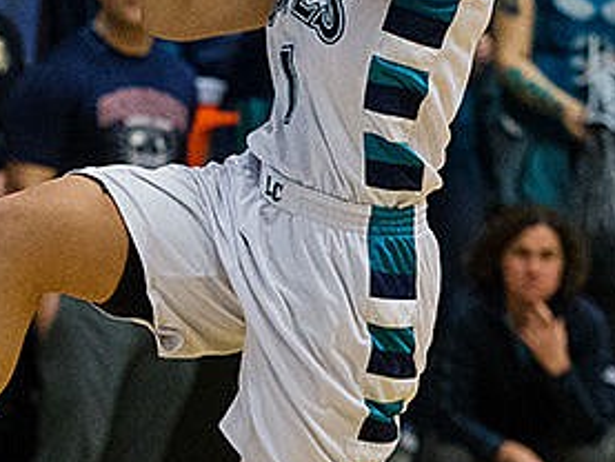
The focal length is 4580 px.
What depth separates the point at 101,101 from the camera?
550 inches

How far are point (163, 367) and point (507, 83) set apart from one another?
154 cm

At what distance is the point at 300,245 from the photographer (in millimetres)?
7917

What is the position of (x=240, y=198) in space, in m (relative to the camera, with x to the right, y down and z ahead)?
(-0.12, -0.06, 8.07)

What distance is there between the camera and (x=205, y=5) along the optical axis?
27.8 ft

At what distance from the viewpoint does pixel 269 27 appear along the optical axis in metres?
8.35

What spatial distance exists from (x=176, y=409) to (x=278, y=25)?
6279mm

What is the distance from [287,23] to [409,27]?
0.31 m

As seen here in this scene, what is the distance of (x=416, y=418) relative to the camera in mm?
14701

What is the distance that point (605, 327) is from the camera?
571 inches

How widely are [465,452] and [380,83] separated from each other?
6.38 metres

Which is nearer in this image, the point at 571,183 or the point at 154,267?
the point at 154,267

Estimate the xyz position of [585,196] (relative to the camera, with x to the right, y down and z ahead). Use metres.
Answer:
(0.91, -0.11, 15.01)

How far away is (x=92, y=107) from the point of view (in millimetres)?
13946

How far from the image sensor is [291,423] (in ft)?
26.0

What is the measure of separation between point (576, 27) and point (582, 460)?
1667mm

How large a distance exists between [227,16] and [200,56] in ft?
24.2

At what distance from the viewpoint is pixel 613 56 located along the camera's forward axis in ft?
49.6

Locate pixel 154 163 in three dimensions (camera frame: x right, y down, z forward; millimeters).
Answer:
(-465, -206, 13900)

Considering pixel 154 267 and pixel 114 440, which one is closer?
pixel 154 267
